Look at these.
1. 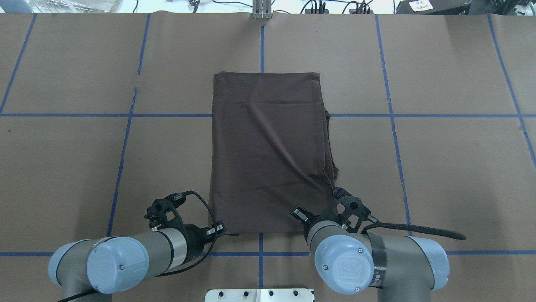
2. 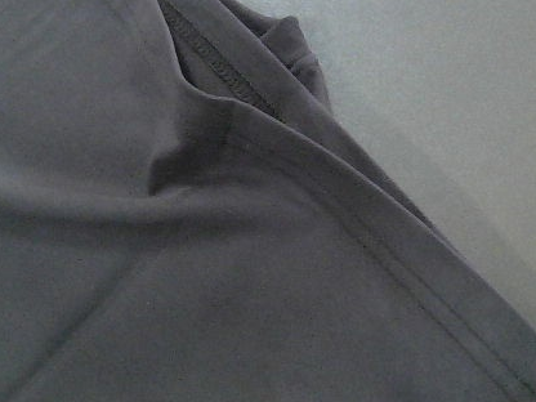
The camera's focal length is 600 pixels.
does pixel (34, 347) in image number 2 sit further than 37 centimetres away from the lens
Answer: No.
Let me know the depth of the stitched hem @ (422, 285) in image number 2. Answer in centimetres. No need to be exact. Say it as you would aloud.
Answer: Twenty centimetres.
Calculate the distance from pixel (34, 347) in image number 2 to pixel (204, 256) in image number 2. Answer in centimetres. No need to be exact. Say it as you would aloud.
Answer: Eight centimetres.
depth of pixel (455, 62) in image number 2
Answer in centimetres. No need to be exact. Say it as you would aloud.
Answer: Twenty-two centimetres.
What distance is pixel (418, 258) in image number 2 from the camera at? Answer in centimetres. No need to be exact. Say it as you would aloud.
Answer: Twenty-one centimetres.
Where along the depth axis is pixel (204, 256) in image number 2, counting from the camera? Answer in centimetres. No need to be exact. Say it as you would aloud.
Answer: Twenty-two centimetres.
